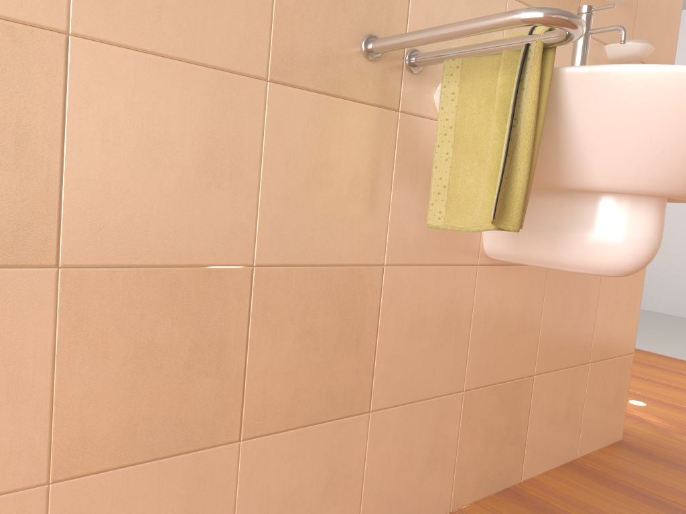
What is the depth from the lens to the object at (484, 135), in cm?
91.5
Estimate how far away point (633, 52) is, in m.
1.42
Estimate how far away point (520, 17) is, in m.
0.85
